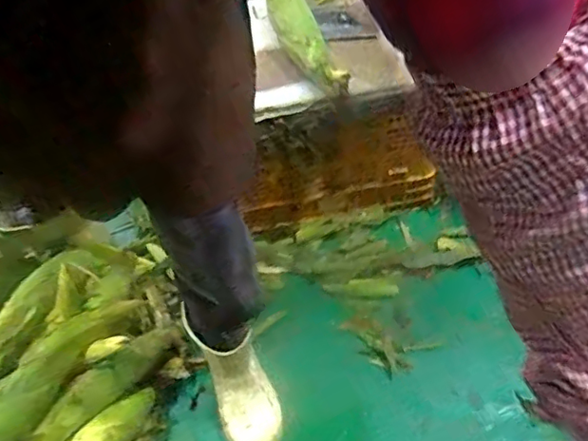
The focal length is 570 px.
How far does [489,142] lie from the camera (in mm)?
270

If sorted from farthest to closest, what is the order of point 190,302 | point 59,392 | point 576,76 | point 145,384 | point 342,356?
point 342,356 > point 145,384 > point 59,392 > point 190,302 > point 576,76

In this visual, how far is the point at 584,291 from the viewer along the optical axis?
30.9 centimetres

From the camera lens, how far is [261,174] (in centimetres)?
128.4

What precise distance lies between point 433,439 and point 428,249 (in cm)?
41.4

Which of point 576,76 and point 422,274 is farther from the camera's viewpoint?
point 422,274

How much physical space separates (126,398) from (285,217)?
1.677 feet

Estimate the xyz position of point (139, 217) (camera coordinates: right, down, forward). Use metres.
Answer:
(-0.347, -0.001, 1.340)

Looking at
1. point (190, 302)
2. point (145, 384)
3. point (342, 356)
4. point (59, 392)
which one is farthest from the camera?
point (342, 356)

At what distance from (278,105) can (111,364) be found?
0.54 m

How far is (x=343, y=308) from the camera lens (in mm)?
1205

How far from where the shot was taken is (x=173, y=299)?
1.15 metres

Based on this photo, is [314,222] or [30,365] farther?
[314,222]

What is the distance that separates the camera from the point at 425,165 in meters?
1.20

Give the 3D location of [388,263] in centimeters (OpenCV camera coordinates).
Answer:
(20.9, 9.7, 125.2)

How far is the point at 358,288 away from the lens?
4.051 feet

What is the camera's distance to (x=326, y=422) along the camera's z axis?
1.18 m

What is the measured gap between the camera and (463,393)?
104.6 cm

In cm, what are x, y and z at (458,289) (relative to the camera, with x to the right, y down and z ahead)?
(34.9, 14.6, 118.5)

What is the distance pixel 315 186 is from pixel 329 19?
1.085ft

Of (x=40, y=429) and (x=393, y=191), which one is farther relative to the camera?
(x=393, y=191)

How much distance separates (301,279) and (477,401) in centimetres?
45.3

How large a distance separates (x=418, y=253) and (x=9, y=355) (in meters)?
0.82
